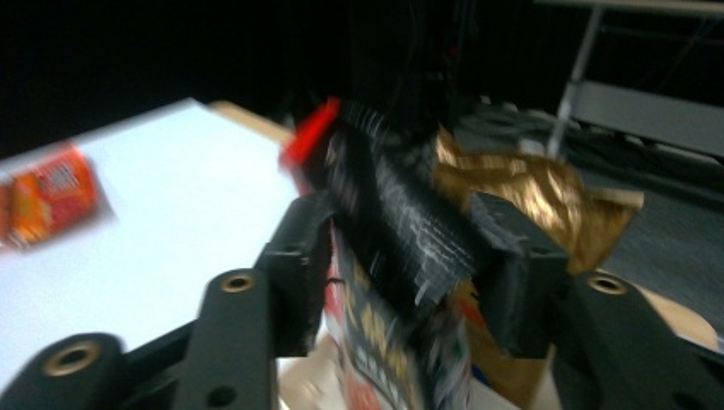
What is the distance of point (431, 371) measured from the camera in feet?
0.30

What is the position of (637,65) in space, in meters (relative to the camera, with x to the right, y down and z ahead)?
(1.097, -0.550, 1.461)

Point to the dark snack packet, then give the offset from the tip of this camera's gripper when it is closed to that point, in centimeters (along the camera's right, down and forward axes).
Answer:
[393,231], offset (-0.1, 0.0, -2.3)

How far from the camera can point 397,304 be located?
88 mm

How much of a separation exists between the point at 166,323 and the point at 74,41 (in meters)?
1.11

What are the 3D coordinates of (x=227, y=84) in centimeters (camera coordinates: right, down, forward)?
(-54.0, -48.6, 150.1)

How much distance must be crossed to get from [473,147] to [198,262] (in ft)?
5.30

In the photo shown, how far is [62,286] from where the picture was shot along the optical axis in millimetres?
355

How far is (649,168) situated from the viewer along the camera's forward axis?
1.63 metres

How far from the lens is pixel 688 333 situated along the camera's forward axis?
0.32 meters

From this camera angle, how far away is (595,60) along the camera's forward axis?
4.806ft

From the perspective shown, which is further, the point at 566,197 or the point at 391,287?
the point at 566,197

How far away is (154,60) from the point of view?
123.1 cm

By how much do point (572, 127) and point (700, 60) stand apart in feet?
1.84

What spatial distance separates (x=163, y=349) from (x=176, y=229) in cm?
39.5

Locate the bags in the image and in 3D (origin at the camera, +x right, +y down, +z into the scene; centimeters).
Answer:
(46, 200), at (-38.3, -0.4, 44.8)

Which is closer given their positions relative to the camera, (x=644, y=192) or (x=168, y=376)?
(x=168, y=376)

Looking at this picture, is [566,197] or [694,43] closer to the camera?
[566,197]

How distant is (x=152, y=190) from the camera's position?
1.572 ft
